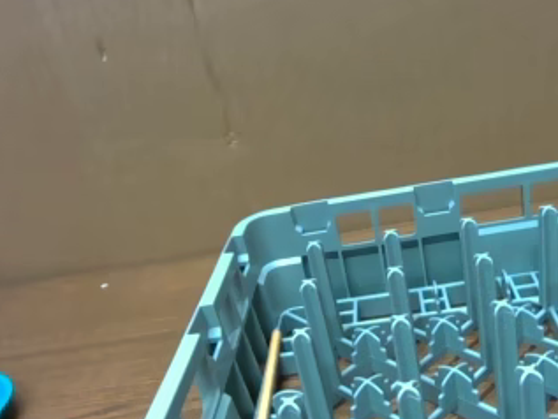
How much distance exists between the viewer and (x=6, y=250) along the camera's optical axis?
0.71 metres

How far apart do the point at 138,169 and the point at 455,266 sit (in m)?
0.36

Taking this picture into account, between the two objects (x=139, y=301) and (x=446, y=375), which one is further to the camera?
(x=139, y=301)

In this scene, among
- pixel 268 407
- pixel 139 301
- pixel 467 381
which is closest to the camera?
pixel 467 381

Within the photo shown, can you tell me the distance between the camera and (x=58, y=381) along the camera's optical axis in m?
0.49

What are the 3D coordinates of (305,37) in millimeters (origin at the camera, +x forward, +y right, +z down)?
(567, 28, -165)

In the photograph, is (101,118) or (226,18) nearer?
(226,18)

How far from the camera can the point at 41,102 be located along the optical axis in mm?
628

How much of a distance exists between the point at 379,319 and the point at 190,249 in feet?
0.99

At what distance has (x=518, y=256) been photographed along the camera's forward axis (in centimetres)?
42.2

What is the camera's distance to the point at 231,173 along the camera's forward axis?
0.63m

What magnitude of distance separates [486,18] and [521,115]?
10.4 centimetres

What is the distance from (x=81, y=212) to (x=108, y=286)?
91mm

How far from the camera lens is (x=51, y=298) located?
0.65m

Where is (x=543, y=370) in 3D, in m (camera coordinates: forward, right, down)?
(0.333, 0.165, 0.101)

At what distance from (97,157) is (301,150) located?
219 mm

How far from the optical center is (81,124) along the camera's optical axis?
0.63 m

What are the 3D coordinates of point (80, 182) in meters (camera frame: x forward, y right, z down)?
(0.660, -0.213, -0.028)

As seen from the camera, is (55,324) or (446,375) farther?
(55,324)

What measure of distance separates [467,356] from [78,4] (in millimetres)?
480

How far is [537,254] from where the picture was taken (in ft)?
1.38

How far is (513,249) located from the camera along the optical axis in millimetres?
421

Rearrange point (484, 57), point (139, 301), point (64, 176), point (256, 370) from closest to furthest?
point (256, 370)
point (484, 57)
point (139, 301)
point (64, 176)
